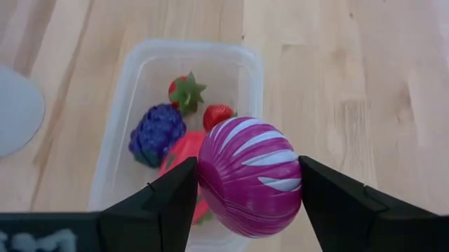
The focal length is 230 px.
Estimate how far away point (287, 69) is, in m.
0.26
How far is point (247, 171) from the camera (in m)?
0.09
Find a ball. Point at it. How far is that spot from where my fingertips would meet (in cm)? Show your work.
Where the fingertips would meet: at (246, 166), depth ~ 10.9 cm
Ball: at (249, 176), depth ~ 8.6 cm
Forward = object depth - fingertip depth = 8.6 - 10.9 = -2.3 cm
Right of the fingertips ~ -0.1 cm
Down from the fingertips ~ 0.0 cm
Total distance = sqrt(forward**2 + right**2 + down**2) = sqrt((-2.3)**2 + (-0.1)**2 + 0.0**2) = 2.3 cm
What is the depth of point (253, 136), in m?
0.09
